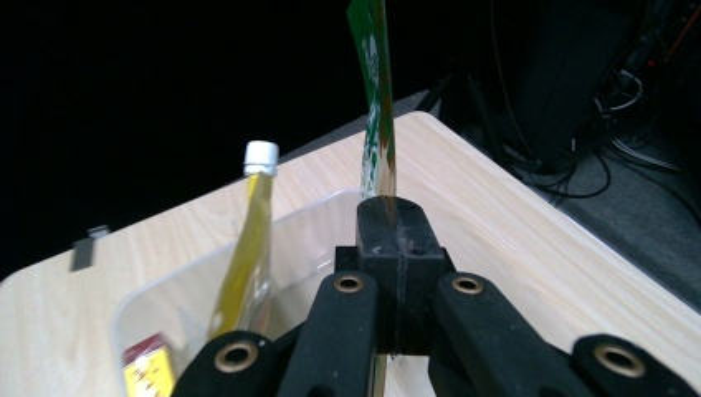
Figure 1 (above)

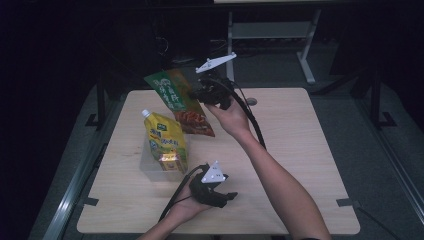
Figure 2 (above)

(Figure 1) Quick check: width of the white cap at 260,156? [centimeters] 2.1
